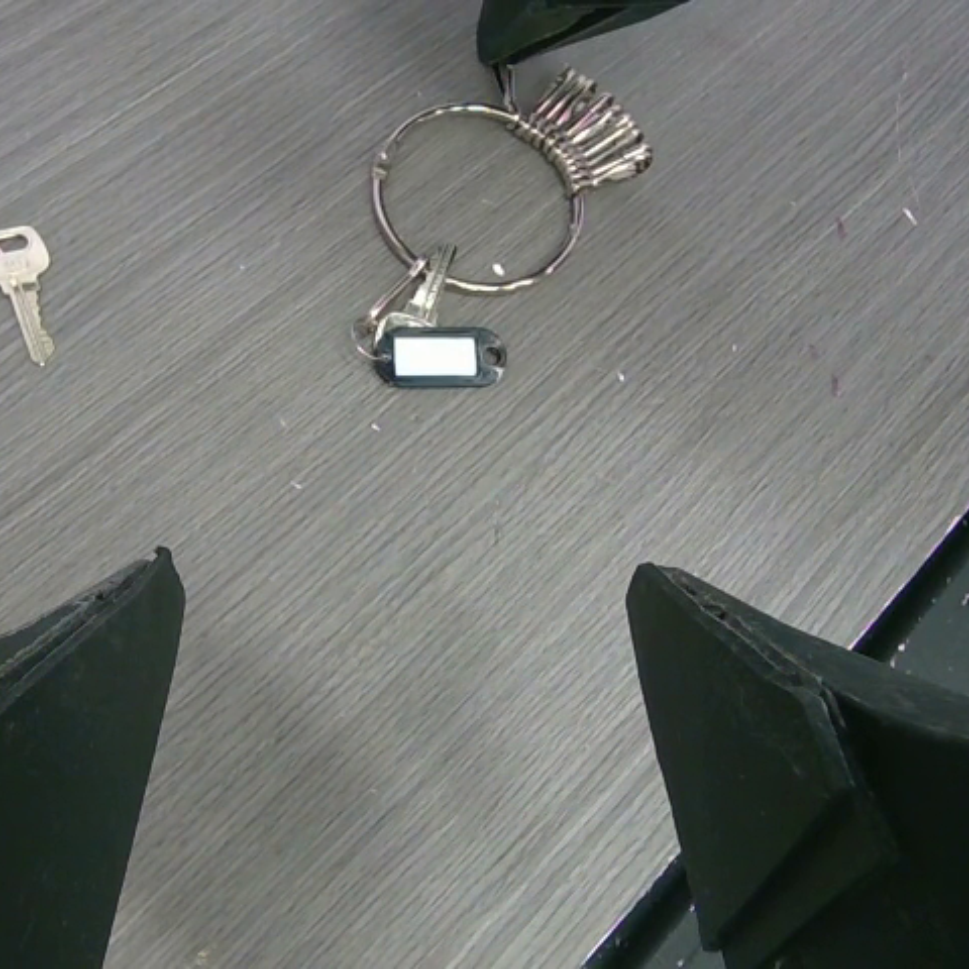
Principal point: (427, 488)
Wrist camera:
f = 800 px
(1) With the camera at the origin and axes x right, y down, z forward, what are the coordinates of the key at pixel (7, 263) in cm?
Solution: (-14.7, -7.9, 27.5)
